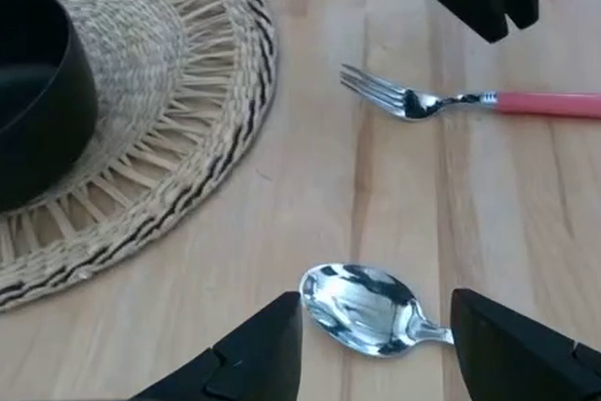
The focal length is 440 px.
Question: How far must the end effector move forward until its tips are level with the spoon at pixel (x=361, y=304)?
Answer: The spoon at pixel (x=361, y=304): 0.088 metres.

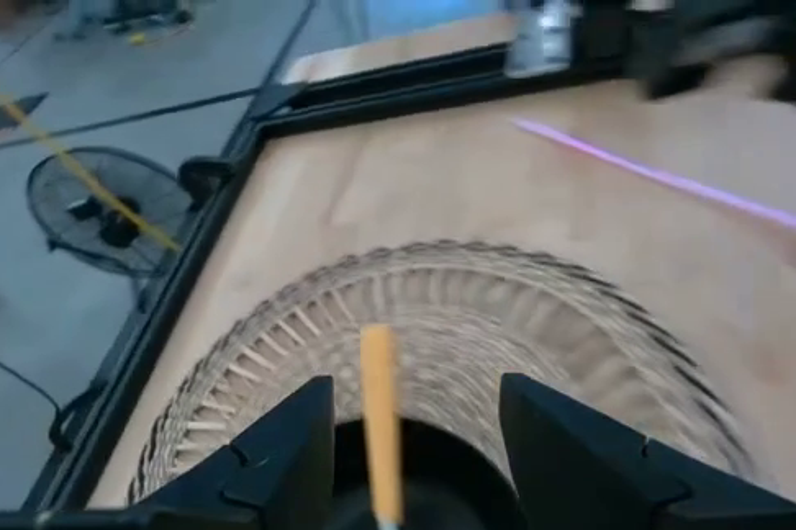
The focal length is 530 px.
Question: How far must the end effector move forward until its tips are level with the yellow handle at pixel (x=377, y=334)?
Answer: The yellow handle at pixel (x=377, y=334): 0.155 metres.

